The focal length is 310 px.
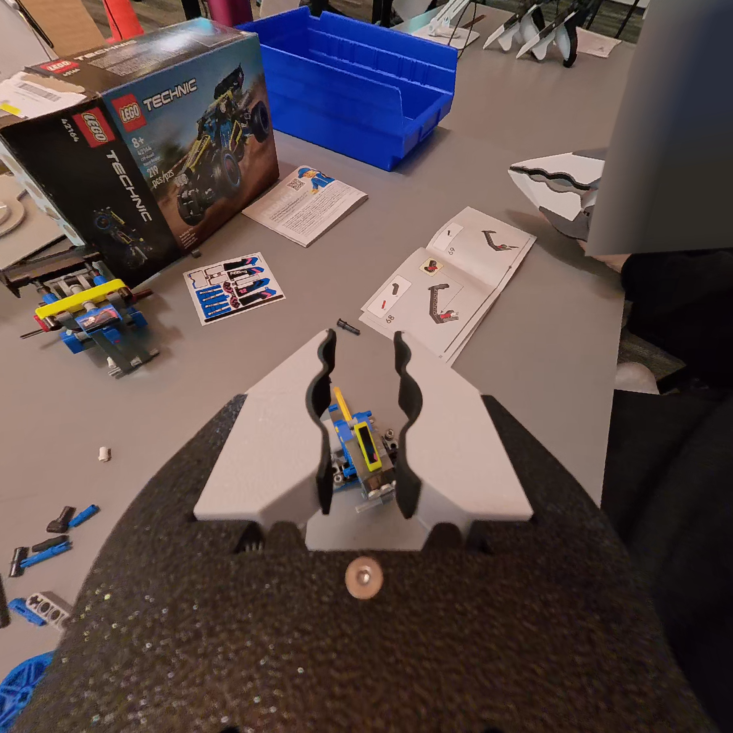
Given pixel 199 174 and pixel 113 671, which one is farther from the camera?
pixel 199 174

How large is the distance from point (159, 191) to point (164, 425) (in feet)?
0.70

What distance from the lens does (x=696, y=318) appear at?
33.6cm

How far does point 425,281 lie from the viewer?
1.089 ft

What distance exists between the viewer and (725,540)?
0.660ft

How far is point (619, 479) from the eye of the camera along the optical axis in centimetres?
25.7

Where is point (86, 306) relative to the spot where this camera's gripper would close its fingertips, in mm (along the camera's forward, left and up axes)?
(72, 205, 29)

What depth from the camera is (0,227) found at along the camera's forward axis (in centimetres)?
32.8

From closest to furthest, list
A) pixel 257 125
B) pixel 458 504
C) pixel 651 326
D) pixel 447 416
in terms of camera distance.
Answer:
pixel 458 504 → pixel 447 416 → pixel 257 125 → pixel 651 326

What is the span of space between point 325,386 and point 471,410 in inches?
1.91

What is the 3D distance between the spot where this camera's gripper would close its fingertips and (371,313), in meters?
0.17

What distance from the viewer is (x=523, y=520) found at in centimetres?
6.3

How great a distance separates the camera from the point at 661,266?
0.33 metres

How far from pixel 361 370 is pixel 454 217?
0.26 meters

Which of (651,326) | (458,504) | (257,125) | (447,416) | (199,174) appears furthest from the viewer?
(651,326)

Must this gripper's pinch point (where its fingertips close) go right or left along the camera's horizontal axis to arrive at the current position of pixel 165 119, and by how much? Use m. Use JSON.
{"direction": "left", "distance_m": 0.171}

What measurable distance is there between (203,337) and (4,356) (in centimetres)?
15.9

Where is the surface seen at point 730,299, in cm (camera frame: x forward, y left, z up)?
(30.5, -36.1, 6.7)

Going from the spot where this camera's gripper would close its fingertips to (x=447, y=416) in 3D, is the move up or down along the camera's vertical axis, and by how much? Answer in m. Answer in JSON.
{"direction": "down", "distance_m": 0.029}

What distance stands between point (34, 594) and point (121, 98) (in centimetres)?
33.7

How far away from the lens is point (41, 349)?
0.27 metres

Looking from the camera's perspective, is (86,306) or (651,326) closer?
(86,306)

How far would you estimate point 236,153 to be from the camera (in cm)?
34.2

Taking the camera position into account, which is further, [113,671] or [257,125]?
[257,125]

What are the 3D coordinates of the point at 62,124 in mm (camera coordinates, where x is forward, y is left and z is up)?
(208, 206, 164)

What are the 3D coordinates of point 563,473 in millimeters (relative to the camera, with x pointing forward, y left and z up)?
(72, -46, -25)
